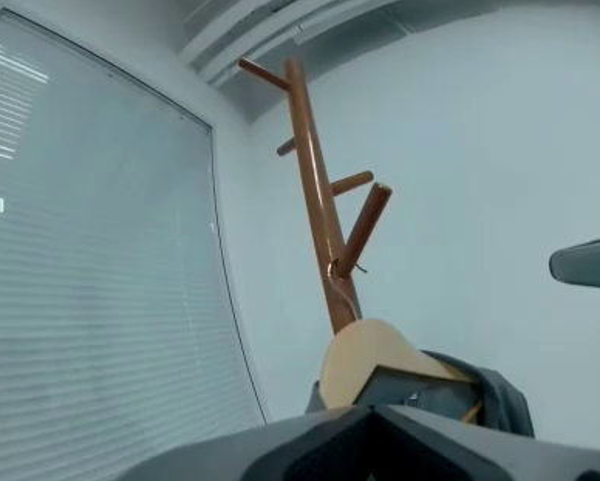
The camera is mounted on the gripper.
Find the distance between the spot at pixel (555, 209) and the camera. Reply in plain English.
Around 44.0 centimetres.
Depth reading at the spot at pixel (464, 296)? Reply in plain English.
The spot at pixel (464, 296) sits about 54.6 centimetres away.
Quick sanity check: the spot at pixel (555, 367) more than 20 centimetres out from the camera? (yes/no)
yes
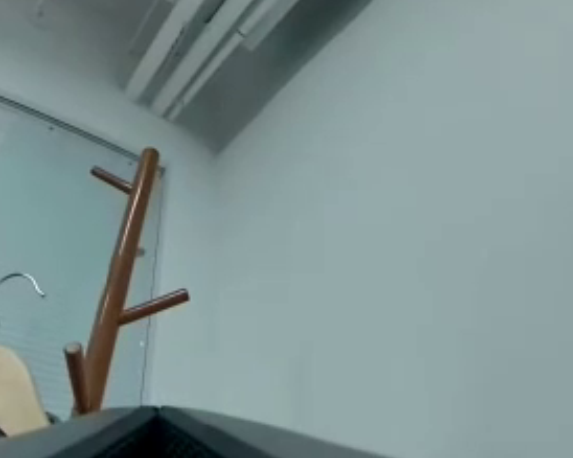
Find the distance between the spot at pixel (90, 122) and the camera. Reply in plain English.
Around 87.8 centimetres.
Depth reading at the spot at pixel (413, 429)? Reply in plain English.
The spot at pixel (413, 429) sits about 51.9 centimetres away.
Quick sanity check: the spot at pixel (210, 34) more than 60 centimetres out from the camera? (yes/no)
yes
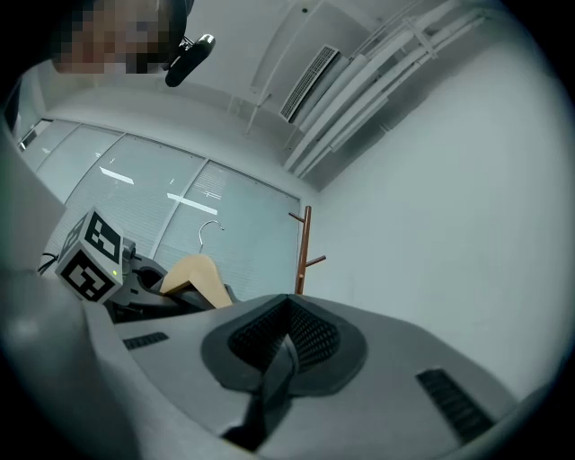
Find the distance between the spot at pixel (334, 183) and the camera. Reply in plain English.
Around 119.8 centimetres.
Depth reading at the spot at pixel (375, 236)? Reply in plain English.
The spot at pixel (375, 236) sits about 72.7 centimetres away.
Quick sanity check: the spot at pixel (199, 175) more than 44 centimetres out from the camera? (yes/no)
yes
